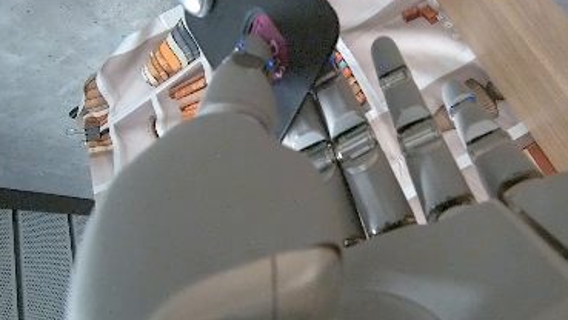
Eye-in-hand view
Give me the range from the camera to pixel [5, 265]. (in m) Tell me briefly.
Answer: Roughly 1.40m.
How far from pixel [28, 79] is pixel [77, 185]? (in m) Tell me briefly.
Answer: Looks like 0.63m.
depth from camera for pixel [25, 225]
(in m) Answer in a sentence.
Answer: It's 1.51m away.
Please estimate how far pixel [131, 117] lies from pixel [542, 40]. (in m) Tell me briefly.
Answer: roughly 0.91m
